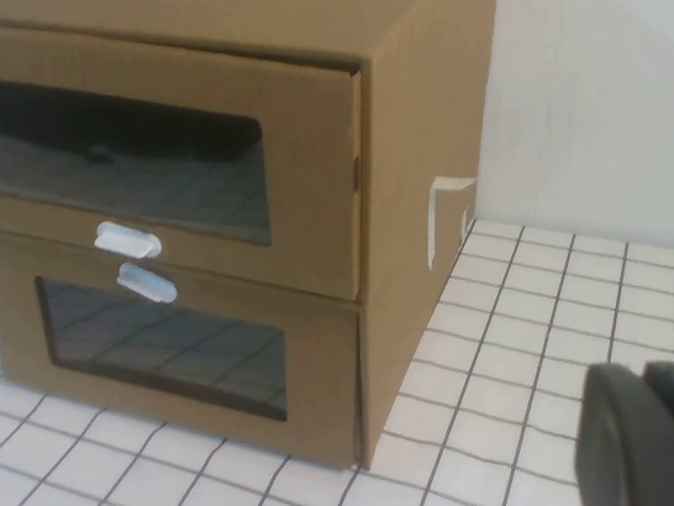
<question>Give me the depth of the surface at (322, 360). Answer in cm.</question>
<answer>44.1 centimeters</answer>
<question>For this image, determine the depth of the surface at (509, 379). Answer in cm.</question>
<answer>56.3 centimeters</answer>
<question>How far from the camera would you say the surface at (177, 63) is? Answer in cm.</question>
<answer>36.2 centimeters</answer>
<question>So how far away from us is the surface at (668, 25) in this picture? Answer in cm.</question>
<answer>60.2 centimeters</answer>
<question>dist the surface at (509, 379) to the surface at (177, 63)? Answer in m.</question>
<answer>0.344 meters</answer>
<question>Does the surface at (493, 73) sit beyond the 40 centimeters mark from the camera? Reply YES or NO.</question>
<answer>YES</answer>
